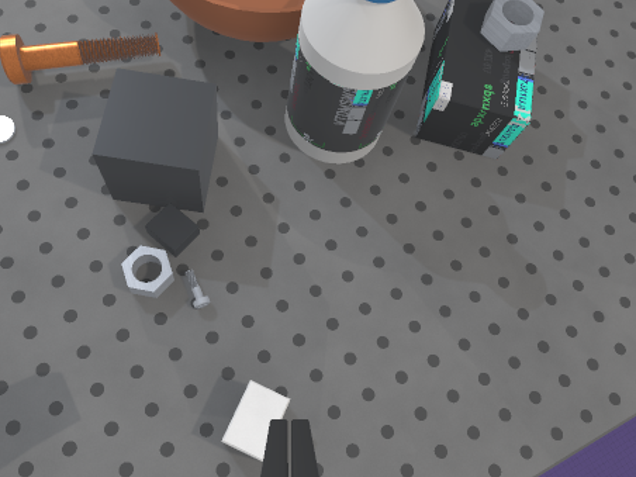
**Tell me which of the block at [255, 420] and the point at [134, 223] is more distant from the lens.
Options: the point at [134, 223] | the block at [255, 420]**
the point at [134, 223]

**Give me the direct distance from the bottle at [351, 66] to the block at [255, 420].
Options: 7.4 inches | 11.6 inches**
7.4 inches

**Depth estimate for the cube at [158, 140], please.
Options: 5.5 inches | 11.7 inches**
11.7 inches

